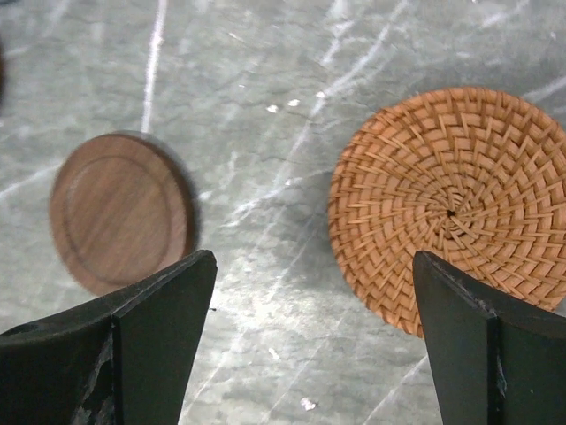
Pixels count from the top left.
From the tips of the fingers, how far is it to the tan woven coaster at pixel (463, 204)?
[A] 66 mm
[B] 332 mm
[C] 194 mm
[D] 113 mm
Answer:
[A] 66 mm
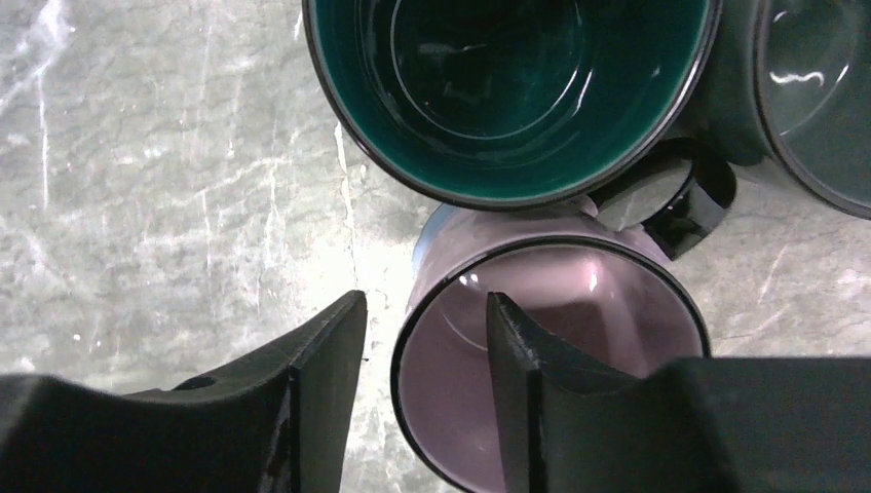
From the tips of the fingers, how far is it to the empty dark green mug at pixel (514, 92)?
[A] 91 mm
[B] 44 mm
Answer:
[A] 91 mm
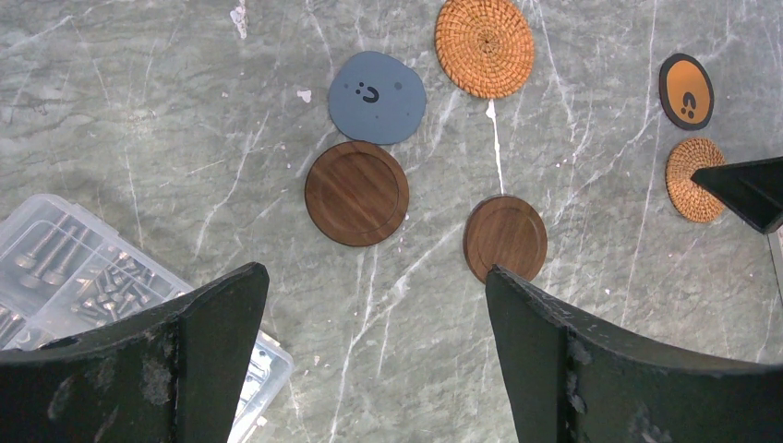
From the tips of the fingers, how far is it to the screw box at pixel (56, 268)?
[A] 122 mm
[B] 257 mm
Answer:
[B] 257 mm
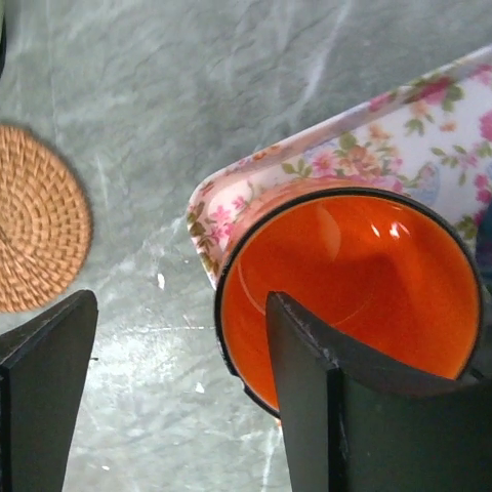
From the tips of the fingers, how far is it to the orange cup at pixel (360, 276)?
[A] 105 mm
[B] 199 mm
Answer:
[A] 105 mm
